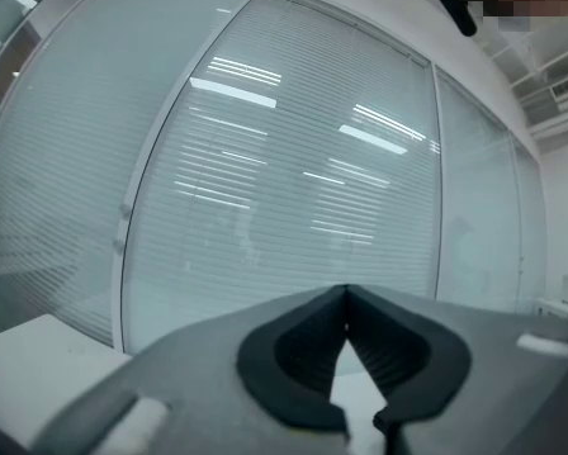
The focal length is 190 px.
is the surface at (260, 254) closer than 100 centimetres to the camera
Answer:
yes
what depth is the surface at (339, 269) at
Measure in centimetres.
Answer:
Roughly 64.8 centimetres.
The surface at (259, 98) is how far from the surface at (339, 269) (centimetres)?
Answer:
Best guess: 68.4 centimetres.
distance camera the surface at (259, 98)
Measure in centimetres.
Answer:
About 61.7 centimetres.
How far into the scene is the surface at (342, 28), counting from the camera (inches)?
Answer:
27.1 inches from the camera.
